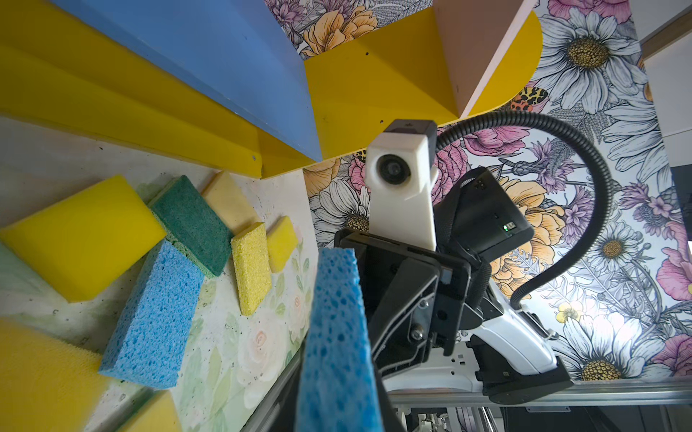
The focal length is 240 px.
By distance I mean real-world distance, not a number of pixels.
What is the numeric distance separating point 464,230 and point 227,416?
370mm

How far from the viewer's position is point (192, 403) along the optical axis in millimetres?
284

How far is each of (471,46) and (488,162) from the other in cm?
50.1

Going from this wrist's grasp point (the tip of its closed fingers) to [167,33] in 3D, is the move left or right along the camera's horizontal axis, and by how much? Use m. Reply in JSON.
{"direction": "left", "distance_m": 0.119}

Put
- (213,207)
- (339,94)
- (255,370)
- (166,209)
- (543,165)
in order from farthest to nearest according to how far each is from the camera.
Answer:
(543,165)
(339,94)
(255,370)
(213,207)
(166,209)

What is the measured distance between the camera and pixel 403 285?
0.139 meters

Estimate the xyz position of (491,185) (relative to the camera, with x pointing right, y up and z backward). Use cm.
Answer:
(13.5, 1.8, -21.2)

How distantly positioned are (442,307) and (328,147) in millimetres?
374

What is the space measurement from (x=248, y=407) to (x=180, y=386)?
133 mm

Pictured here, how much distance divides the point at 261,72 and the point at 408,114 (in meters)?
0.261

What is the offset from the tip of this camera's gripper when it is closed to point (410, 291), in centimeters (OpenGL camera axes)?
(4.1, 0.7, -4.1)

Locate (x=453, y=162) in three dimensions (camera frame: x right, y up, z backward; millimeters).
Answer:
(354, 130, -739)

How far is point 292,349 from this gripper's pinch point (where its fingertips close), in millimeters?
477

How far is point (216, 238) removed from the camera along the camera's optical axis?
0.336m

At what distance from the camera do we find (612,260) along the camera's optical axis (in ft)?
2.104

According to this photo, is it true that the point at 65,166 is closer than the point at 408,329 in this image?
No

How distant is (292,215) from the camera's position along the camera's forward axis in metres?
0.632

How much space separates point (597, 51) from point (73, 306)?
3.655ft

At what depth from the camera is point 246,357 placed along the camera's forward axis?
378mm

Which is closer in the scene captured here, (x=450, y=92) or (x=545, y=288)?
(x=450, y=92)

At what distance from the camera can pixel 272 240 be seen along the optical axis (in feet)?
1.585

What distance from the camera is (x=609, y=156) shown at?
2.100 ft

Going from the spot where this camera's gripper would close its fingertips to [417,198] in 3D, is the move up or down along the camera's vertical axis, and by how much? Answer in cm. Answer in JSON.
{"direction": "up", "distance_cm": 5.6}

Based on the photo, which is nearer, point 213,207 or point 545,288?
point 213,207

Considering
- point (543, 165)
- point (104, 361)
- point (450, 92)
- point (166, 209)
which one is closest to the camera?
point (104, 361)

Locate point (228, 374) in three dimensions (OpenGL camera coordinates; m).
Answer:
(-0.151, -0.217, -0.338)

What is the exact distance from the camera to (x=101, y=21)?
5.27 inches
